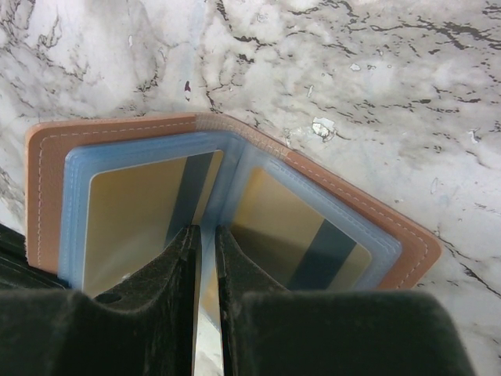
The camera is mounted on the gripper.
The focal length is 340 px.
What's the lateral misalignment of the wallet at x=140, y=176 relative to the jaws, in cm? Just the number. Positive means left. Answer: +2.2
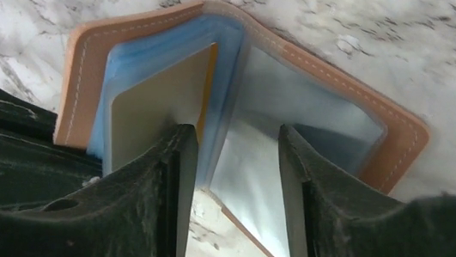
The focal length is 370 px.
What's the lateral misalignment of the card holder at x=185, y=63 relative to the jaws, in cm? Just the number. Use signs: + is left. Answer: +1.9
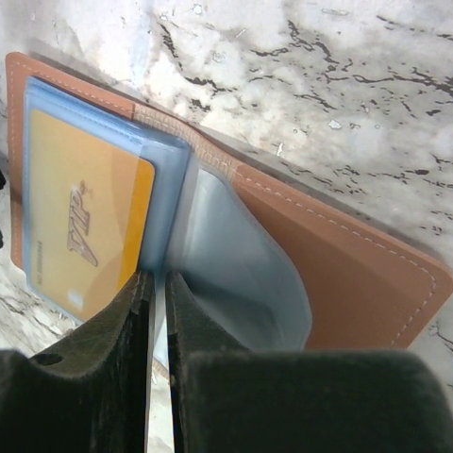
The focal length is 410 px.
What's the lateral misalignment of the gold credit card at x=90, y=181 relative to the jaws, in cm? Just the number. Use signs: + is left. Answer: +2.4
